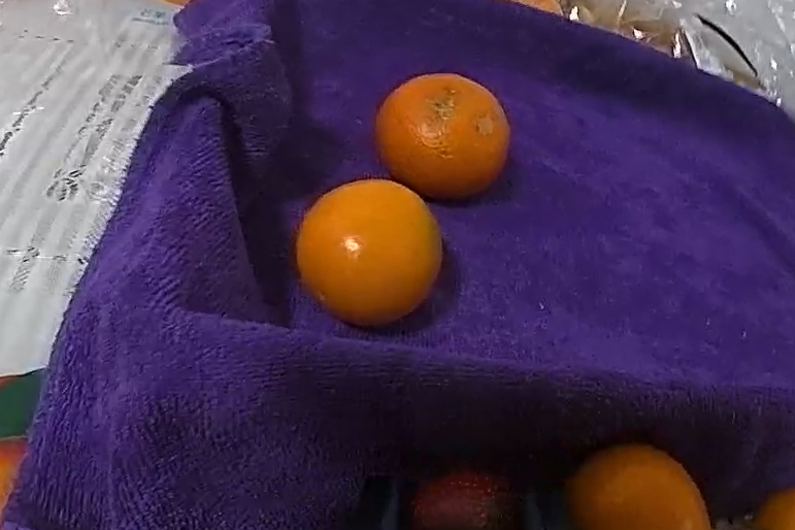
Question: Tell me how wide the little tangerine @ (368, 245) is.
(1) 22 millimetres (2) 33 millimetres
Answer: 2

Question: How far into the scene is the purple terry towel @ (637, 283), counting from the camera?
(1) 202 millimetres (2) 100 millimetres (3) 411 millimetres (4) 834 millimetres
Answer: 1

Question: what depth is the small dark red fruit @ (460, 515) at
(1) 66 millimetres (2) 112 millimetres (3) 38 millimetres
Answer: 2

